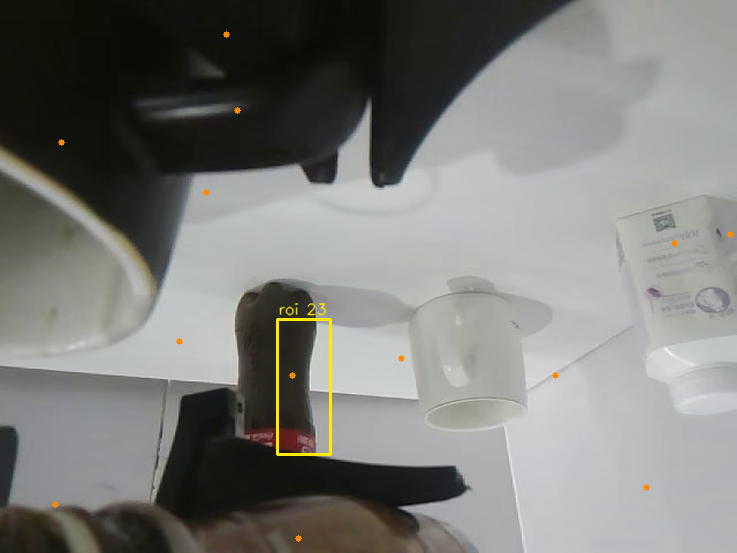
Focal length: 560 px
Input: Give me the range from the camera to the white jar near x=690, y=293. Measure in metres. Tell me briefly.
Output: That's 0.327 meters.
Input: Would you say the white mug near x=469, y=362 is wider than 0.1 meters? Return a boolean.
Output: false
